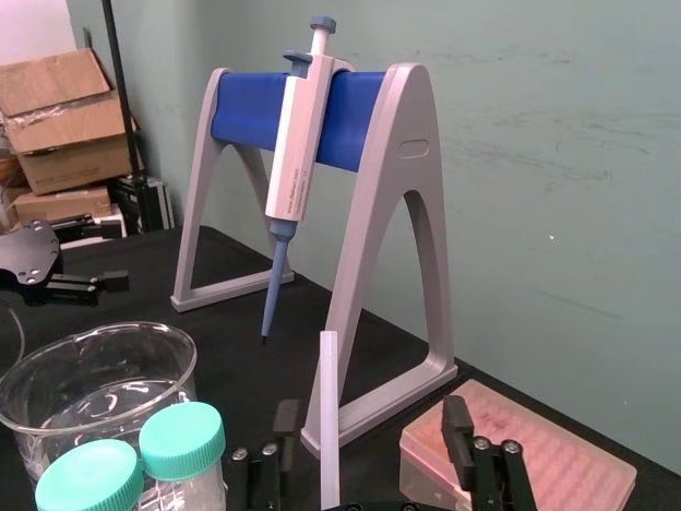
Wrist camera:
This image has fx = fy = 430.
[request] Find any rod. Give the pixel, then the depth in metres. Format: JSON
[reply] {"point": [329, 420], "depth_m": 0.160}
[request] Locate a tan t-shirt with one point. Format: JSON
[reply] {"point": null}
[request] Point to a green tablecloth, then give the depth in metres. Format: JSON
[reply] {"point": null, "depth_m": null}
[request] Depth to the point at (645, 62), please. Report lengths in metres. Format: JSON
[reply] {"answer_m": 0.475}
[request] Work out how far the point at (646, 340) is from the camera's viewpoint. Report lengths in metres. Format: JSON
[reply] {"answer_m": 0.539}
